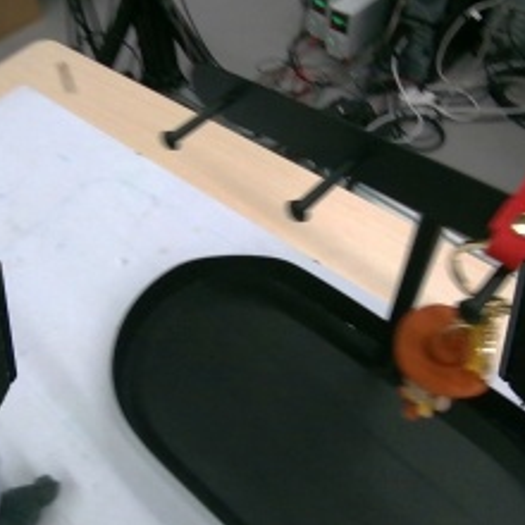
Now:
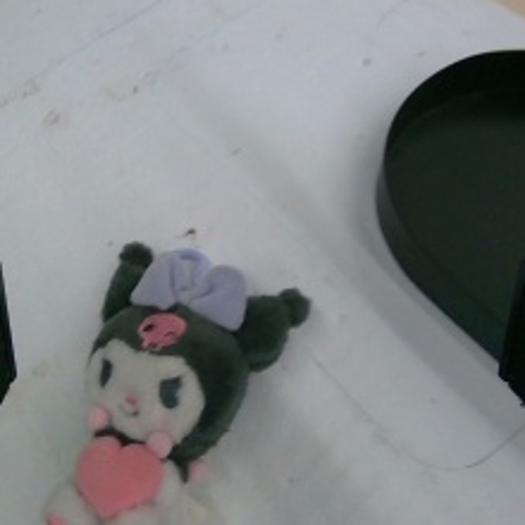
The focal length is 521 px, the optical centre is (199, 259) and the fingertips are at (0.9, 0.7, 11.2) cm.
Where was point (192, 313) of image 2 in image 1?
out of view
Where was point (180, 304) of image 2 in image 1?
out of view
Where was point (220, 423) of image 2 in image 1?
out of view
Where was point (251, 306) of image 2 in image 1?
[6, 501]
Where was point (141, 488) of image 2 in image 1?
out of view
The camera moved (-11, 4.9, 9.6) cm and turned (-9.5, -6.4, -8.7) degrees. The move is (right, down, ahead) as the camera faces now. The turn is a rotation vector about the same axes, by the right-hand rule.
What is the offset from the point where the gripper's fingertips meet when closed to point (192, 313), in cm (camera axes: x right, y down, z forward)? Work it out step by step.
Same point in image 1: out of view, so can't triangulate
Estimated depth ≈ 20.3 cm
Right of the camera = (x − centre x) × depth / focal length = (192 − 199) × 20.3 / 521 = -0.3 cm
Down from the camera = (y − centre y) × depth / focal length = (313 − 259) × 20.3 / 521 = 2.1 cm
From the fingertips = (right, down, depth) − fingertips = (-0.3, 2.1, 20.3) − (0.9, 0.7, 11.2) = (-1.2, 1.4, 9.1) cm
Between the fingers? no
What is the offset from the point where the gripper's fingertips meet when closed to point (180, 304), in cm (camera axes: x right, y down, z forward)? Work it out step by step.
Same point in image 1: out of view, so can't triangulate
Estimated depth ≈ 20.6 cm
Right of the camera = (x − centre x) × depth / focal length = (180 − 199) × 20.6 / 521 = -0.8 cm
Down from the camera = (y − centre y) × depth / focal length = (304 − 259) × 20.6 / 521 = 1.8 cm
From the fingertips = (right, down, depth) − fingertips = (-0.8, 1.8, 20.6) − (0.9, 0.7, 11.2) = (-1.7, 1.1, 9.4) cm
Between the fingers? no
